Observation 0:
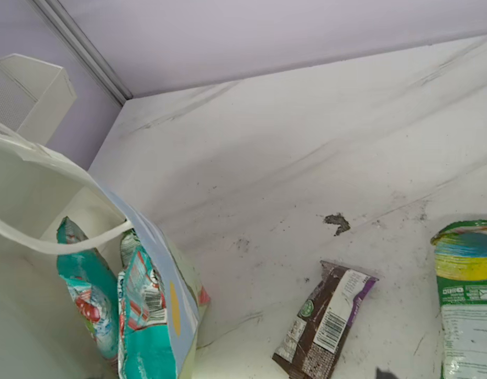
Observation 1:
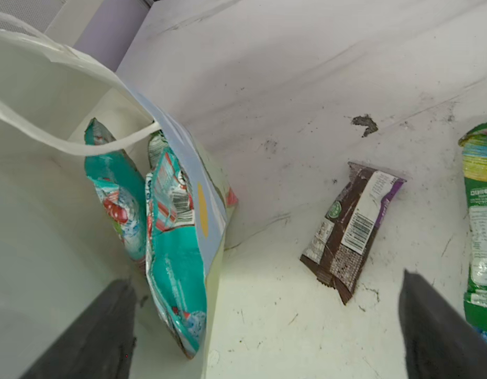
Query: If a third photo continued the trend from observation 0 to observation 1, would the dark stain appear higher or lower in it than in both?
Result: higher
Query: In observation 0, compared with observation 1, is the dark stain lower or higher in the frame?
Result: lower
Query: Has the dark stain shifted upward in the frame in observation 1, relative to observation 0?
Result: yes
